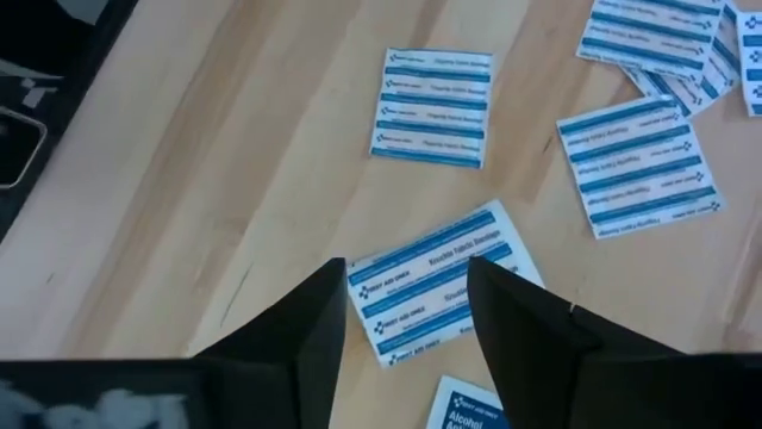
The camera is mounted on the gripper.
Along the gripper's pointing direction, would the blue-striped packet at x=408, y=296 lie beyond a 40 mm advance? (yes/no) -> yes
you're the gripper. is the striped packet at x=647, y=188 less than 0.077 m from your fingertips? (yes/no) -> no
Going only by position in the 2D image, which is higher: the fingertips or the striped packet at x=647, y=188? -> the striped packet at x=647, y=188
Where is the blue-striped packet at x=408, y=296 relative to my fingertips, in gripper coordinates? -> right 5 mm; down 54 mm; forward 74 mm
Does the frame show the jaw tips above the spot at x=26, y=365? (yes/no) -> yes
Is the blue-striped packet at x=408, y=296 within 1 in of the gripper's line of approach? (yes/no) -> no
